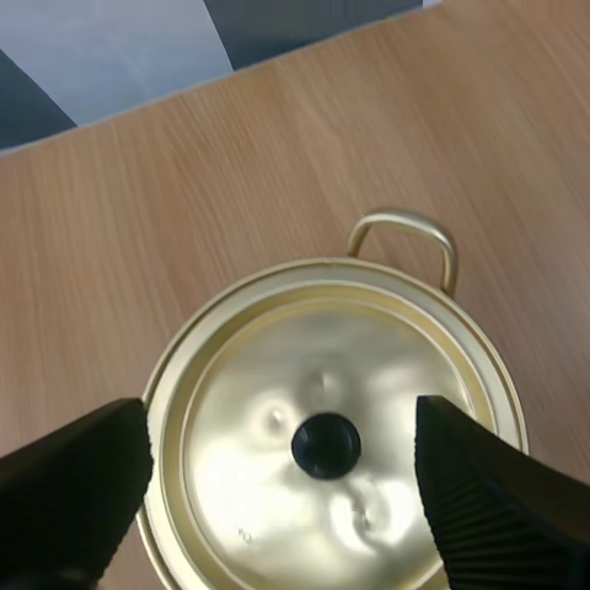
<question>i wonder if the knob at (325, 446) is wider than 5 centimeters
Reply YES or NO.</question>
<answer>NO.</answer>
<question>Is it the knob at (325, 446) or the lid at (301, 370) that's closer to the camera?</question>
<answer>knob</answer>
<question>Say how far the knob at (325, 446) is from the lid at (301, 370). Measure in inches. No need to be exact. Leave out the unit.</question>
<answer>2</answer>
